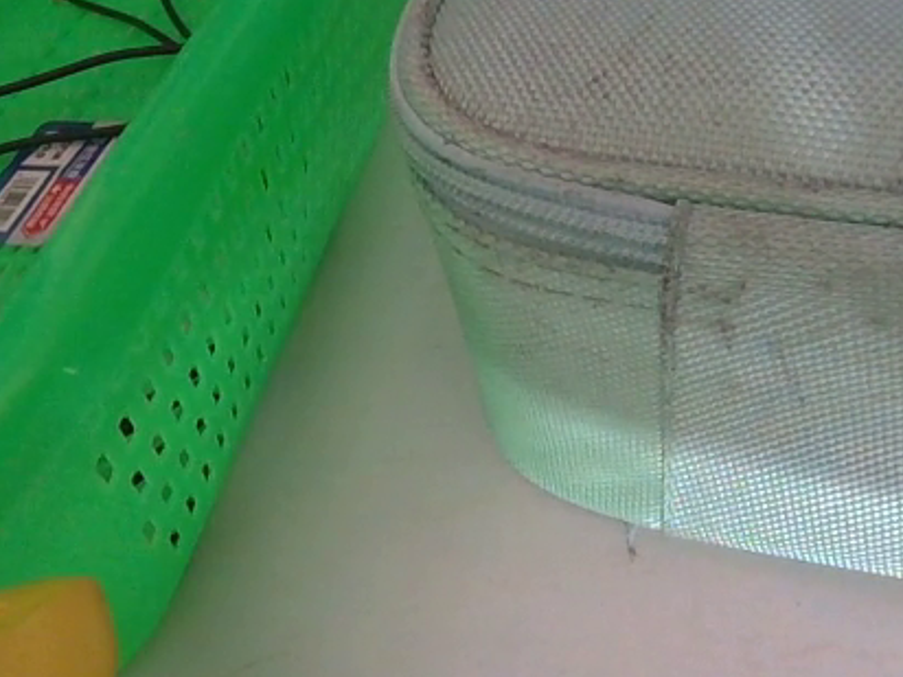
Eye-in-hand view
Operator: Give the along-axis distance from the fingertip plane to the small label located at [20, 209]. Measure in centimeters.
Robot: Estimated 17.4 centimeters.
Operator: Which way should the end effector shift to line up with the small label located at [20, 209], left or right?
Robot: Left.
